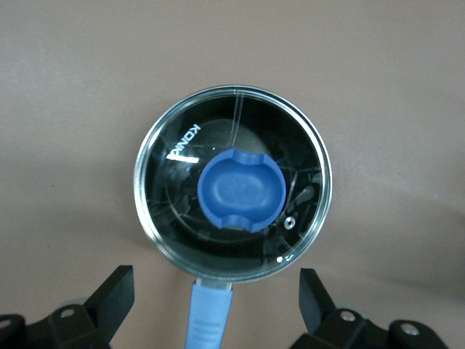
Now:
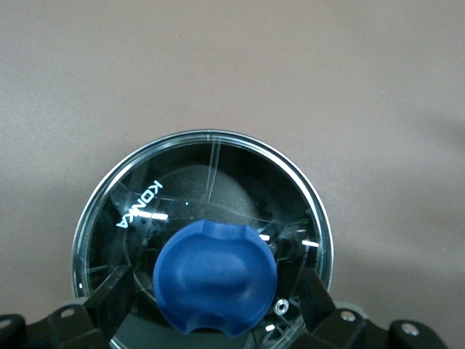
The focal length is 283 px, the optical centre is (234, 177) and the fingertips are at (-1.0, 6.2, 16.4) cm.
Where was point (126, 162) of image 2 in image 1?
[171, 111]
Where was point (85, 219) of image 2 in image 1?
[142, 154]
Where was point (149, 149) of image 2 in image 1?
[188, 100]
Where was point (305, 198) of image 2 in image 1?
[311, 141]
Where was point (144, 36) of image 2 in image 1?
[176, 5]
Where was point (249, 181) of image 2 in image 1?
[266, 132]
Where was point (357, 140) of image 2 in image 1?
[363, 98]
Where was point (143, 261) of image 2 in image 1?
[182, 193]
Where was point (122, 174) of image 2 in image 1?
[169, 119]
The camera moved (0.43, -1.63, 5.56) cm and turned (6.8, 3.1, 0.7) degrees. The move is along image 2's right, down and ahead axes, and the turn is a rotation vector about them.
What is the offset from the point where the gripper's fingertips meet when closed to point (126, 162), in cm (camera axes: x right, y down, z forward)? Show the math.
Same point in image 1: (171, 111)
Lens distortion: small
With the camera's turn undone = (171, 111) rotated by (-6.8, -3.1, -0.7) degrees = (156, 146)
Disparity in x = 156 - 126 = 30 px
Pixels from centre = 156 - 234 = -78 px
Depth = (focal length * move right - pixels from centre * move ahead) / disparity = (283 * 0.43 - (-78) * 5.56) / 30 = (121.69 - (-433.68)) / 30 = 555.37 / 30 = 18.5 cm
Right of the camera = (x - centre x) * depth / focal length = (126 - 234) * 18.5 / 283 = -7.1 cm
Down from the camera = (y - centre y) * depth / focal length = (162 - 177) * 18.5 / 283 = -1.0 cm
From the fingertips = (right, down, depth) - fingertips = (-7.1, -1.0, 18.5) - (-1.0, 6.2, 16.4) = (-6.1, -7.2, 2.1) cm
Would the fingertips close on that exact spot? no
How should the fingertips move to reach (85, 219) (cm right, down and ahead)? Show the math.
Same point in image 1: (142, 154)
Lens distortion: small
With the camera's turn undone = (142, 154) rotated by (-6.8, -3.1, -0.7) degrees = (125, 189)
Disparity in x = 125 - 85 = 40 px
Pixels from centre = 125 - 234 = -109 px
Depth = (focal length * move right - pixels from centre * move ahead) / disparity = (283 * 0.43 - (-109) * 5.56) / 40 = (121.69 - (-606.04)) / 40 = 727.73 / 40 = 18.2 cm
Right of the camera: about -9.7 cm
Down from the camera: about 2.8 cm
From the fingertips = (right, down, depth) - fingertips = (-9.7, 2.8, 18.2) - (-1.0, 6.2, 16.4) = (-8.7, -3.4, 1.8) cm
Would the fingertips close on that exact spot? no
